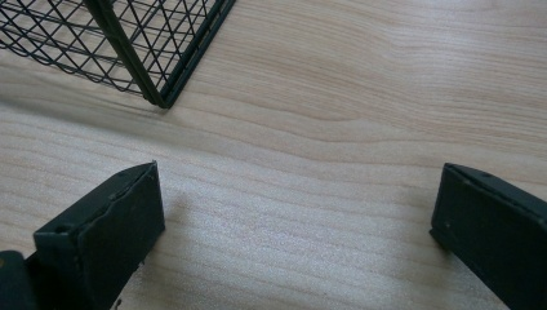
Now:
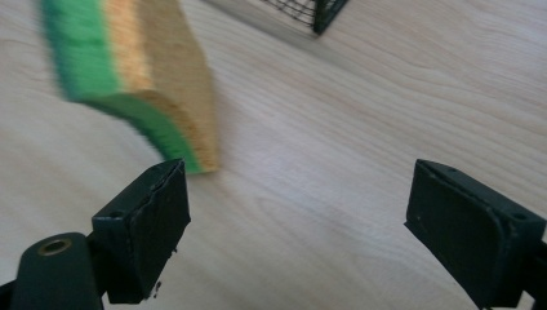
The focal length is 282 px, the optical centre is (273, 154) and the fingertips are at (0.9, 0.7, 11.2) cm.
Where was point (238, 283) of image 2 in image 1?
out of view
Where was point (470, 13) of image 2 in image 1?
[379, 31]
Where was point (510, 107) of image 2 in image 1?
[485, 152]
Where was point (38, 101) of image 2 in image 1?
out of view
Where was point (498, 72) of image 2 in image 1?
[446, 102]
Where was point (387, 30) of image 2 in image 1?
[273, 76]
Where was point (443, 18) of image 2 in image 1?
[346, 44]
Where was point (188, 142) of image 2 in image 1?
out of view
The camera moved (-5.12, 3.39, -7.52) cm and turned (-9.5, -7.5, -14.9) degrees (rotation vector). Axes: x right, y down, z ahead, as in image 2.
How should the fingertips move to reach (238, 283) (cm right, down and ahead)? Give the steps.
Match in image 1: out of view, so can't triangulate
Depth ≈ 14.3 cm
Right of the camera = (x − centre x) × depth ÷ focal length = (238 − 273) × 14.3 ÷ 282 = -1.8 cm
Down from the camera = (y − centre y) × depth ÷ focal length = (283 − 154) × 14.3 ÷ 282 = 6.5 cm
Offset = (right, down, depth) − fingertips = (-1.8, 6.5, 14.3) − (0.9, 0.7, 11.2) = (-2.7, 5.8, 3.1) cm
Between the fingers? no
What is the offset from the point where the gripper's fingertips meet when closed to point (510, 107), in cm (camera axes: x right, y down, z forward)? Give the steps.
Match in image 1: (485, 152)
Lens distortion: small
With the camera's turn undone = (485, 152) rotated by (9.5, 7.5, 14.9) degrees = (547, 169)
Parallax in y = 169 − 107 = 62 px
Pixels from centre = 169 − 154 = 15 px
Depth = (focal length × move down − pixels from centre × move ahead) ÷ parallax = (282 × 3.39 − 15 × (-7.52)) ÷ 62 = (955.98 − (-112.8)) ÷ 62 = 1068.78 ÷ 62 = 17.2 cm
Right of the camera ≈ 14.6 cm
Down from the camera ≈ -2.9 cm
Offset = (right, down, depth) − fingertips = (14.6, -2.9, 17.2) − (0.9, 0.7, 11.2) = (13.7, -3.6, 6.0) cm
Between the fingers? no
